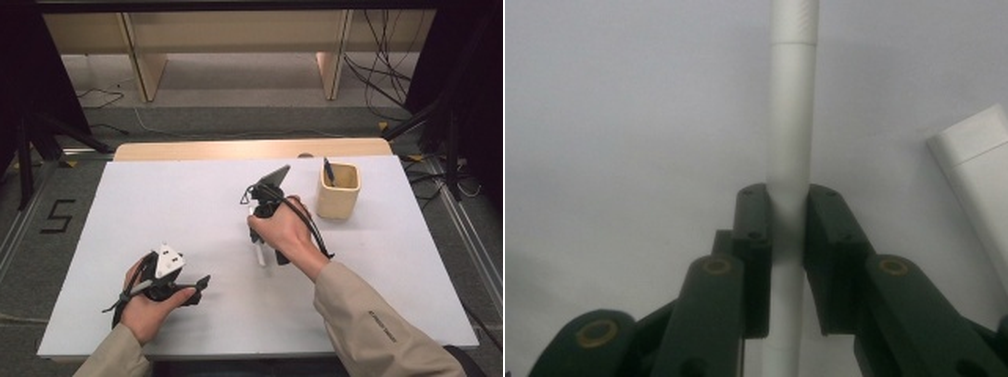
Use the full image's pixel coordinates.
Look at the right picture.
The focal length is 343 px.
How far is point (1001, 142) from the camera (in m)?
0.102
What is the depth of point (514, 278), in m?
0.190
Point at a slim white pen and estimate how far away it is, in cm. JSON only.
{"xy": [790, 101], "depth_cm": 8.2}
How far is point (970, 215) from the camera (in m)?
0.114
